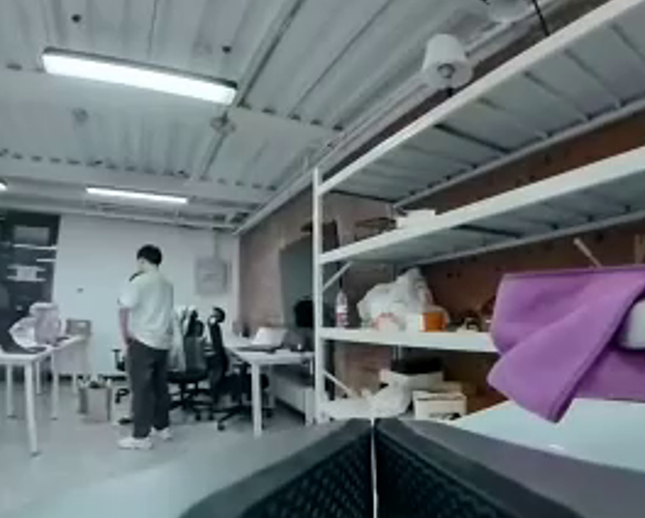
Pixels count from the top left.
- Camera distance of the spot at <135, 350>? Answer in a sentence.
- From the viewpoint of this photo, the spot at <135, 350> is 10ft away.
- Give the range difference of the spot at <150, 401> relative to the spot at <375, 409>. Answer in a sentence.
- Taking the spot at <375, 409> as the reference, the spot at <150, 401> is farther away by 4ft.
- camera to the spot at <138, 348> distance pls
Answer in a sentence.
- The spot at <138, 348> is at a depth of 10ft.
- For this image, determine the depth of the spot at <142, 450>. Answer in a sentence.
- In camera coordinates, the spot at <142, 450> has a depth of 9ft.
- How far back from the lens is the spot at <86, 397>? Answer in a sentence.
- The camera is separated from the spot at <86, 397> by 11ft.
